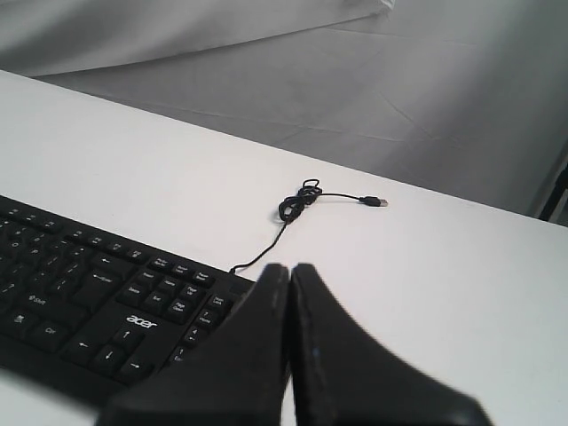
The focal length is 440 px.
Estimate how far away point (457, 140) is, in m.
1.037
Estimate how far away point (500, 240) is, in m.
0.573
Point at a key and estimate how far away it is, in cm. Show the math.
Pixel: (48, 336)
Opposite edges: (34, 329), (61, 343)
Apparent size = sqrt((61 - 34)^2 + (343 - 329)^2) = 30 px
Real size: about 2.1 cm
Distance from the camera = focal length * real size / apparent size = 440 * 2.1 / 30 = 30.8 cm
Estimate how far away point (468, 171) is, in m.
1.066
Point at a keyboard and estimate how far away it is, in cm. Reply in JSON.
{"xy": [103, 310], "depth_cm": 32.4}
